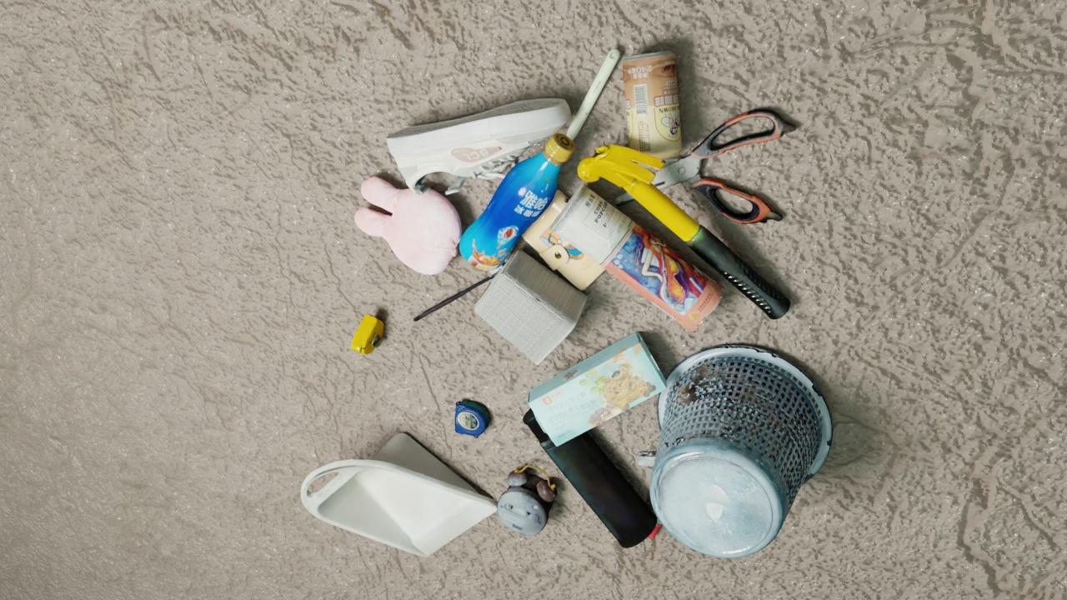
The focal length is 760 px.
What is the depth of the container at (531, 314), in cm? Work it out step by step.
Opposite edges: (494, 276), (568, 336)
True size across the line of sight ≈ 12.4 cm
Size in pixels = √((568 − 494)² + (336 − 276)²) = 95 px
Depth = focal length × true size ÷ size in pixels = 760 × 12.4 ÷ 95 = 99.2 cm
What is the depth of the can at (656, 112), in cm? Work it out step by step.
Opposite edges: (656, 52), (665, 160)
True size across the line of sight ≈ 12.1 cm
Size in pixels = √((665 − 656)² + (160 − 52)²) = 108 px
Depth = focal length × true size ÷ size in pixels = 760 × 12.1 ÷ 108 = 85.1 cm
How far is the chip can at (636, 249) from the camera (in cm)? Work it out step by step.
Opposite edges: (564, 206), (711, 311)
True size across the line of sight ≈ 21.9 cm
Size in pixels = √((711 − 564)² + (311 − 206)²) = 181 px
Depth = focal length × true size ÷ size in pixels = 760 × 21.9 ÷ 181 = 92.0 cm
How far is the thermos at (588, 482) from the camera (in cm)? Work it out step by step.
Opposite edges: (531, 410), (638, 543)
True size across the line of sight ≈ 24.7 cm
Size in pixels = √((638 − 531)² + (543 − 410)²) = 171 px
Depth = focal length × true size ÷ size in pixels = 760 × 24.7 ÷ 171 = 109.8 cm
